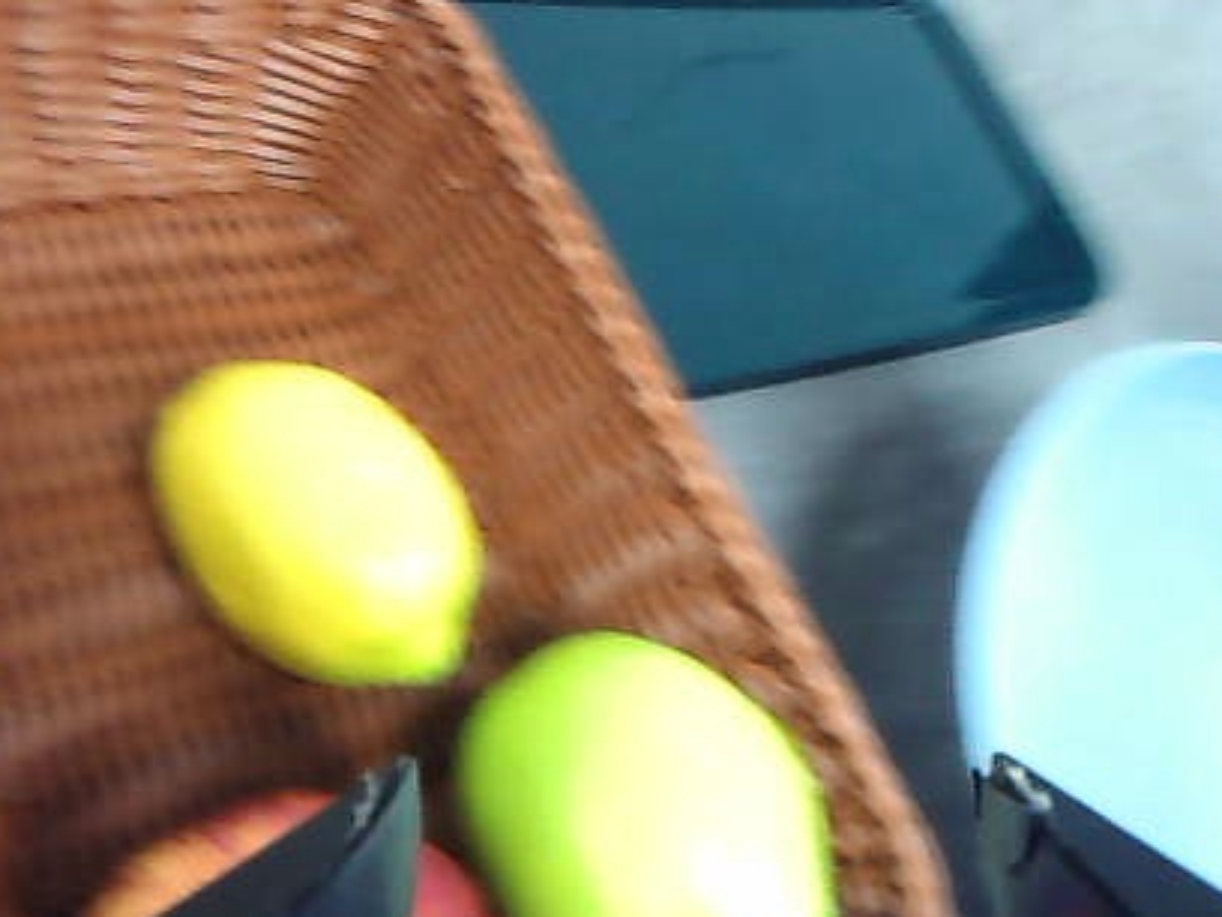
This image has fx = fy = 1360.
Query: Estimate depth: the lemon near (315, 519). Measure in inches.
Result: 10.9 in
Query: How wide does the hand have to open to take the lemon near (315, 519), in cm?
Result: 5.8 cm
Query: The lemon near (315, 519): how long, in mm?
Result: 83 mm
